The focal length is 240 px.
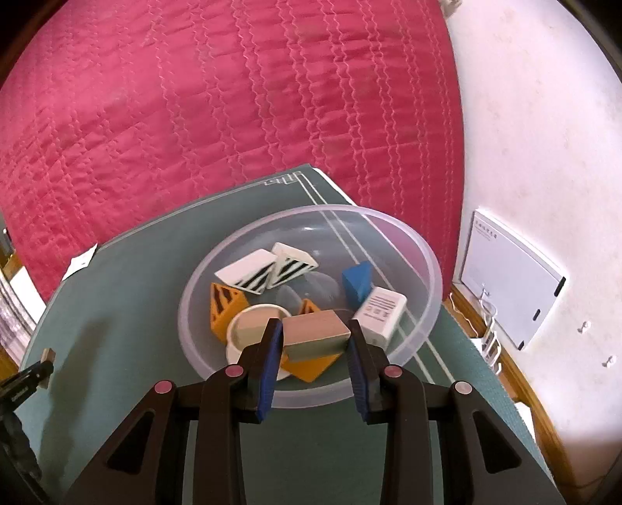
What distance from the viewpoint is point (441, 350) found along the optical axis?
151 mm

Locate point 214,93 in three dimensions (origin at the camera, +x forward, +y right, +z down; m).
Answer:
(0.399, -0.216, -0.376)

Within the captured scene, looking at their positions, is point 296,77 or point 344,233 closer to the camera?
point 344,233

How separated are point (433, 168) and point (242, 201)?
54.0 centimetres

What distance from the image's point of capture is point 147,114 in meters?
0.378

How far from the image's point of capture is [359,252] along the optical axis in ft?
0.837

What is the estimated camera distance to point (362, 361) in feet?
0.276

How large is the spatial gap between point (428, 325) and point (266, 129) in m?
0.519

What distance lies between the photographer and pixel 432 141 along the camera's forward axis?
55.8 cm

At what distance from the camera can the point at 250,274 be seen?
0.214 meters

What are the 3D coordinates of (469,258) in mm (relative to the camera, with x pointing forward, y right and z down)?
(765, 592, -17)

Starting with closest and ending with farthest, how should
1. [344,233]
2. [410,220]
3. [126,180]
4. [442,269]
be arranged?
[344,233] → [126,180] → [410,220] → [442,269]

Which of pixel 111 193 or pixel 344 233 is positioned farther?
pixel 111 193

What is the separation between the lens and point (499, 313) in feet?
2.101

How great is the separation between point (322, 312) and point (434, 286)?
0.292ft

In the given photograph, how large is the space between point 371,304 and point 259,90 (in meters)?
0.509

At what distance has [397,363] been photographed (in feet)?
0.395
